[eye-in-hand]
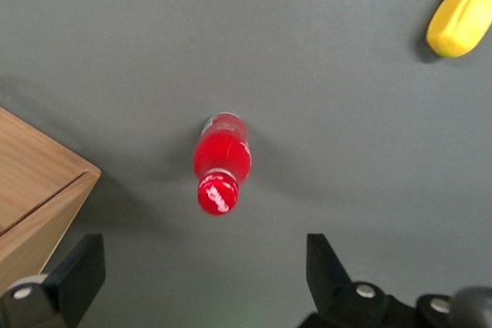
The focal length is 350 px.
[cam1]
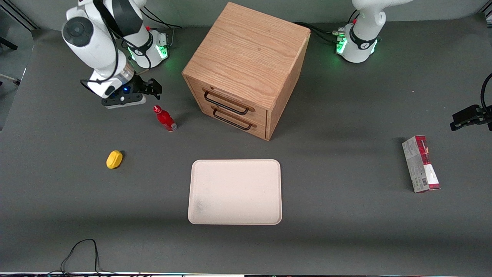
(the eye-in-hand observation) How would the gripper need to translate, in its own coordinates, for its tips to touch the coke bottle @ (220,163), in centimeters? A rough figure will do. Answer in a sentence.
1 cm to the right, 1 cm up and 11 cm forward to get there.

